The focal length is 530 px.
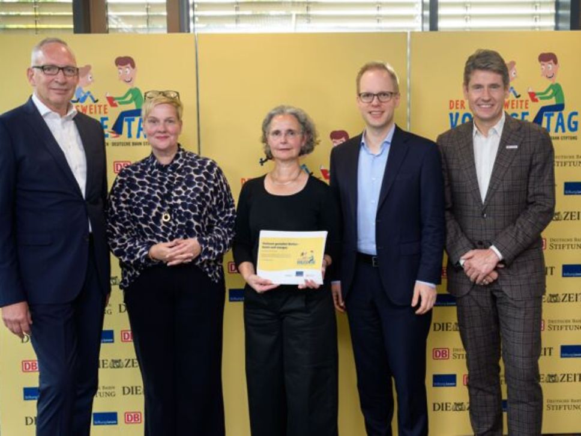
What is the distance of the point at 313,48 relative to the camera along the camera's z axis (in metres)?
3.02

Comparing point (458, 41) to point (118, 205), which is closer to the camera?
point (118, 205)

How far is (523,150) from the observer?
2.41 m

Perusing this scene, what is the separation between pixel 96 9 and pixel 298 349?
9.27 feet

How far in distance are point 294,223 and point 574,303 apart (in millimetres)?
1922

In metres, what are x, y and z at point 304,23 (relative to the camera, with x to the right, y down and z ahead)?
(0.11, -1.46, 3.98)

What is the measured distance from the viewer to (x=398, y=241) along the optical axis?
239cm

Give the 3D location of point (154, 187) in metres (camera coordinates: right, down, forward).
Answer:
(-0.62, -0.14, 2.42)

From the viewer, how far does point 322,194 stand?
2.42 meters

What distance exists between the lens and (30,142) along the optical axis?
2229mm

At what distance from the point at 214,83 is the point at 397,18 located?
1.70 metres

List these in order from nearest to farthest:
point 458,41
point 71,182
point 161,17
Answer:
point 71,182
point 458,41
point 161,17

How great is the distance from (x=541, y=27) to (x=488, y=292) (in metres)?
2.50

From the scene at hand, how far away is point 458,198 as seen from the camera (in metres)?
2.51

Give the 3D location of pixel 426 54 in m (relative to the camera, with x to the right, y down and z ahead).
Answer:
(0.78, -0.94, 3.04)

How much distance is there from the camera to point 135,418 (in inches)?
125

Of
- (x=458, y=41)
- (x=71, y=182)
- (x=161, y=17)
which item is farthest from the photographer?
(x=161, y=17)

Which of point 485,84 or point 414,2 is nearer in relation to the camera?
point 485,84

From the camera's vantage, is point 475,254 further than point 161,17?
No

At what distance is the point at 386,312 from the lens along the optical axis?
2.44m

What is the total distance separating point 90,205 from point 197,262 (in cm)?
54

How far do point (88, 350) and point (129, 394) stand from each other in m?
0.84

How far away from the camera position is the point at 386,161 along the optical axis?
2.46 m
